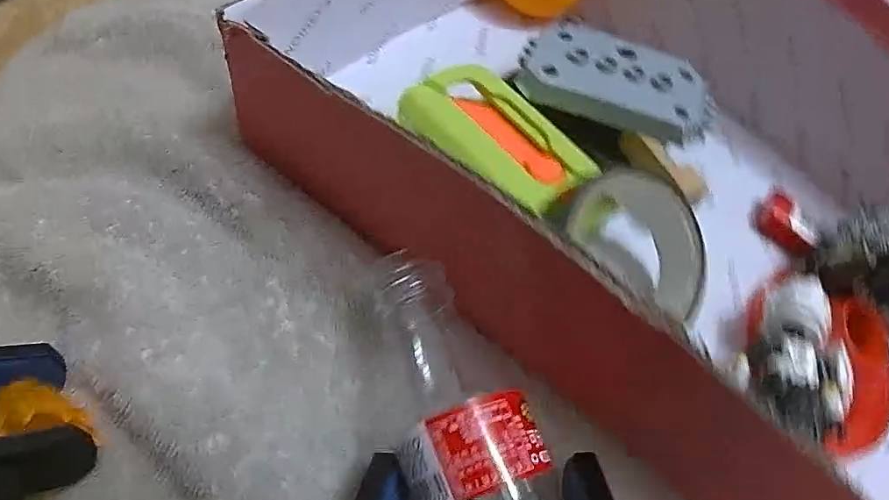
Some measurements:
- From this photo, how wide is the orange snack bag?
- I can't answer that: there isn't an orange snack bag in the photo.
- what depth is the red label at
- 103mm from the camera.
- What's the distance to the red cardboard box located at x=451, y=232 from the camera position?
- 117mm, roughly.
